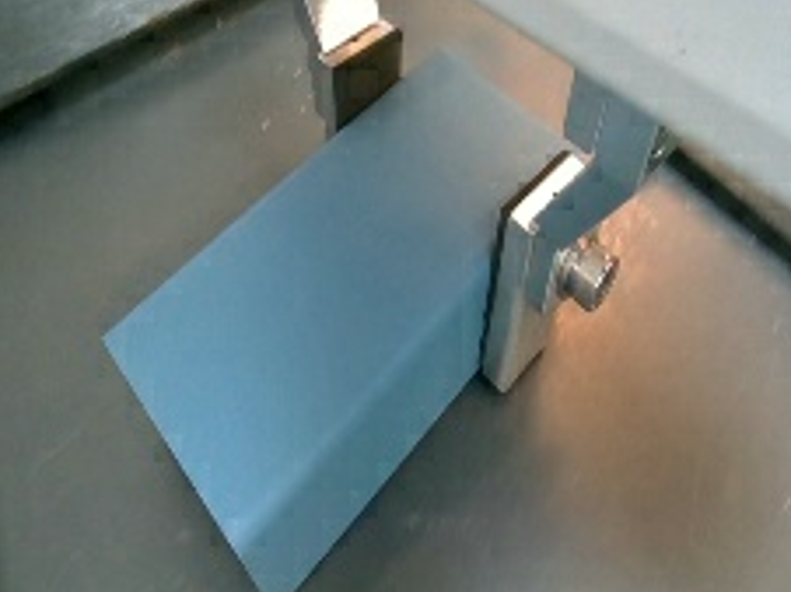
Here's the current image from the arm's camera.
The distance between the lens and the block is 0.114m.
The object referred to as the block is roughly 0.107m long.
